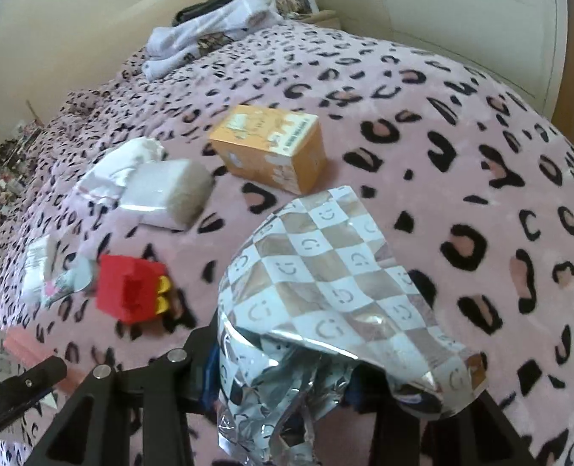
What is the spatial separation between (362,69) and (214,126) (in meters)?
0.21

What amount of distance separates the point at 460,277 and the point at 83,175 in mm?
638

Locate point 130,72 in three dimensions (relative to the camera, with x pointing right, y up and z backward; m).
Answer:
(-0.686, 0.721, -0.843)

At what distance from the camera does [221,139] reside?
191 mm

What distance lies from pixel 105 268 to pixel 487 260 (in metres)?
0.29

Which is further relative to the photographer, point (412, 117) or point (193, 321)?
point (412, 117)

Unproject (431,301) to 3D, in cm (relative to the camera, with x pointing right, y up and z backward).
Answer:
(9.1, -4.3, -14.2)

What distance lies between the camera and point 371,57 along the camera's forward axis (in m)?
0.30

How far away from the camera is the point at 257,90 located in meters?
0.32

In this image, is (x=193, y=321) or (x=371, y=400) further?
(x=193, y=321)

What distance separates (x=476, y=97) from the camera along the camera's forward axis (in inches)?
7.86

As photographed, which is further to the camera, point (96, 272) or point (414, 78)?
point (414, 78)

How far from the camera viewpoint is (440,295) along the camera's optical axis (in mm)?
142

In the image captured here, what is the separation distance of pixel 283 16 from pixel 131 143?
1508mm

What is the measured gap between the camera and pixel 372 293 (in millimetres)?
79

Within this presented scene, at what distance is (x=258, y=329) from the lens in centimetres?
7.1

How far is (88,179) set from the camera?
0.25m
